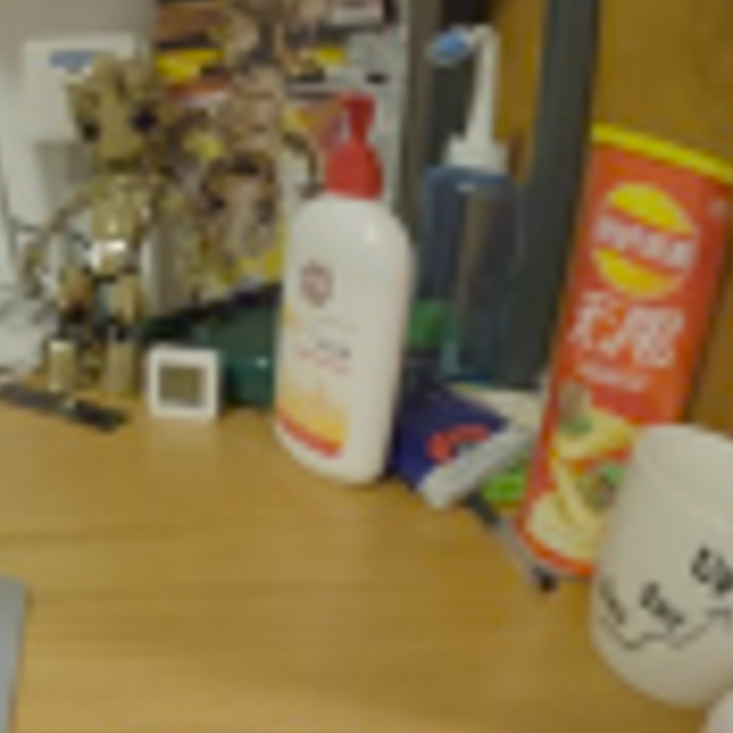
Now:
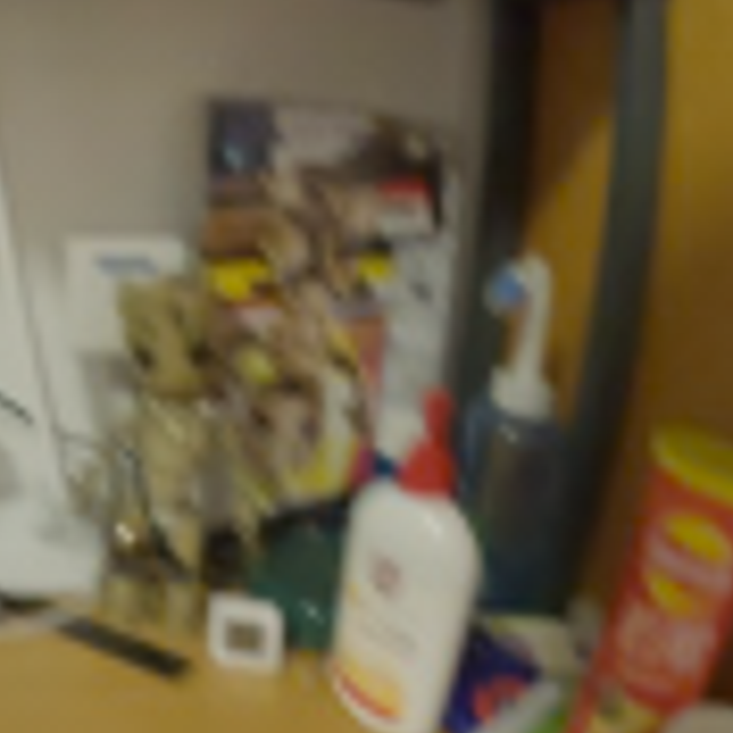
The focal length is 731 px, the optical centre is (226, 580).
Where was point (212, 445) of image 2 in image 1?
[160, 217]
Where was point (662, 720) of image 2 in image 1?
[633, 433]
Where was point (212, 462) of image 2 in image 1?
[161, 236]
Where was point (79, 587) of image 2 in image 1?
[21, 358]
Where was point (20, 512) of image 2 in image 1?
out of view
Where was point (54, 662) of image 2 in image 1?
out of view
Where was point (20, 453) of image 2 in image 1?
out of view
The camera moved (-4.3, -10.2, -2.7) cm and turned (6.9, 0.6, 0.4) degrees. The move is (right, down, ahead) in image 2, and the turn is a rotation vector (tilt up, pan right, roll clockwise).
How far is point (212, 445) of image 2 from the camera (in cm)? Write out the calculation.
Match in image 1: (160, 217)
Lens distortion: too large to triangulate
Depth by eye ≈ 51.8 cm
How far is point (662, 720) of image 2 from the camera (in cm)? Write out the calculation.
Match in image 1: (633, 433)
Lens distortion: too large to triangulate
Depth by eye ≈ 31.2 cm
